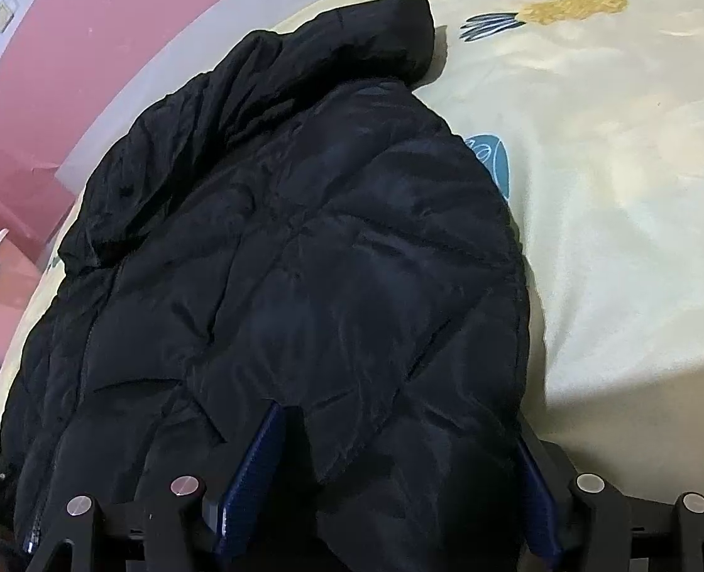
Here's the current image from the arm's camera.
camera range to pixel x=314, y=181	18 cm
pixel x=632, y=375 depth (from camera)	9 cm
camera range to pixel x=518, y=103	20 cm
